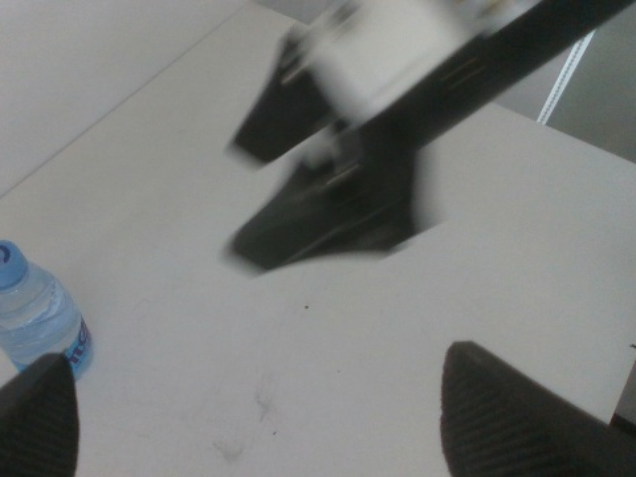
Which side would I find the bottle on relative to my fingers, left or right?
Answer:
Left
Project the fingertip-to-bottle vector onto the approach axis: how long is it in cm?
Answer:
29.1 cm
